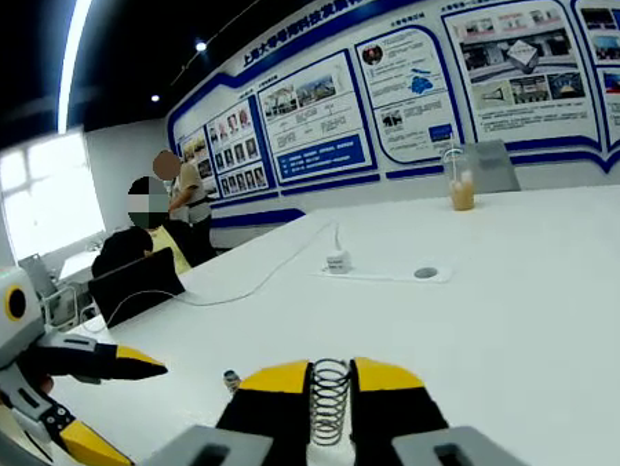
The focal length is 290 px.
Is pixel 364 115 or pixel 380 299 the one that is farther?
pixel 364 115

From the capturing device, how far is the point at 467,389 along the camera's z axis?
8.03 inches

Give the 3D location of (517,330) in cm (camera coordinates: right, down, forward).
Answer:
(22.5, 11.0, 24.6)

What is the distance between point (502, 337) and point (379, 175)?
86.61 inches

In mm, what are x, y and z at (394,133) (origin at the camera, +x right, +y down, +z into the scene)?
(656, -783, 2103)

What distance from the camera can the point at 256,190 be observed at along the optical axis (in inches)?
132.59

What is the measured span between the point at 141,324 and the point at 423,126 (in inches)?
82.77

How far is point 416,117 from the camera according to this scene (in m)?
1.94

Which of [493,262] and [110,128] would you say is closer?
[493,262]

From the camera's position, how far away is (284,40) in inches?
93.86

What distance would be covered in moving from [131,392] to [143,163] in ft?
16.02

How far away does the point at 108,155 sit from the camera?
3.74 metres

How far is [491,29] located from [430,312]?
206.2 cm

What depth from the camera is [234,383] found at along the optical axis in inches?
9.15

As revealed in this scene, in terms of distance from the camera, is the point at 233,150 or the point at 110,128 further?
the point at 110,128

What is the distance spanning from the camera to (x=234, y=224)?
390.5 cm

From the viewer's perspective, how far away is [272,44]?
8.172 feet
